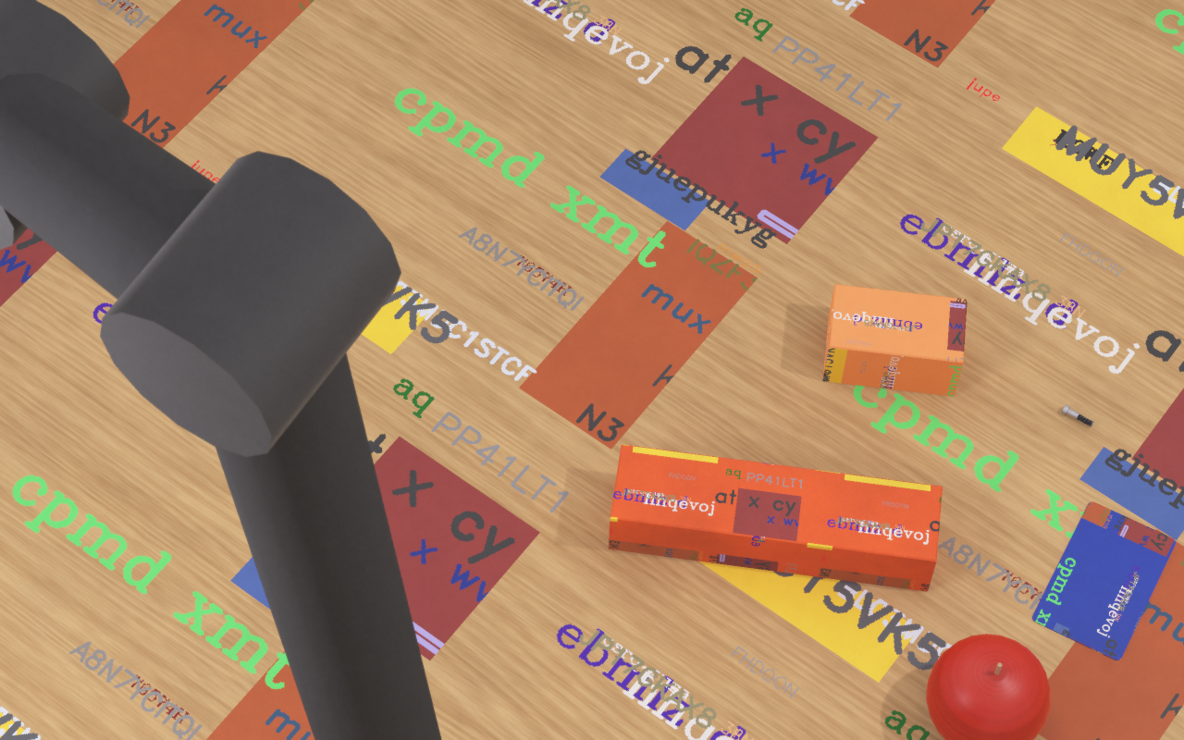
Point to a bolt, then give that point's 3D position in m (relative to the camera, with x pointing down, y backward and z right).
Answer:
(1076, 415), at (0.027, -1.548, 0.283)

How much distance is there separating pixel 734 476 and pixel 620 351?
12.8cm

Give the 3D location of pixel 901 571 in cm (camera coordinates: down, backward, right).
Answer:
(11.2, -147.6, 17.2)

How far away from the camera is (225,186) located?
80.8cm

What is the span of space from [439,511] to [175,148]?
30.3 cm

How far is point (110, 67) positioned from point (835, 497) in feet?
2.06

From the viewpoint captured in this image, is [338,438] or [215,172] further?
[215,172]

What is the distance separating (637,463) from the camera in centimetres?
148.7

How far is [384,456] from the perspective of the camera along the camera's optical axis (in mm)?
1532

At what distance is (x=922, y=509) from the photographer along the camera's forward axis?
58.10 inches

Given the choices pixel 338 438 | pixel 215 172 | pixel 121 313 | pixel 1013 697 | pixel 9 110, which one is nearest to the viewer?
pixel 121 313

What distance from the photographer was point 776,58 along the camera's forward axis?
5.515 ft

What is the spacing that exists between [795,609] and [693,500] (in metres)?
0.09

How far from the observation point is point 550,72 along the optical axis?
1.67 meters

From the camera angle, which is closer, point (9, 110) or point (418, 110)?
point (9, 110)

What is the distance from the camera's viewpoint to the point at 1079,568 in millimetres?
1502

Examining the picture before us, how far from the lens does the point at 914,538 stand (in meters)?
1.47

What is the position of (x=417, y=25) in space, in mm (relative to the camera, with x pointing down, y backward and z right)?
(-220, -1689, -111)

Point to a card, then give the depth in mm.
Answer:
(1103, 581), 1498 mm
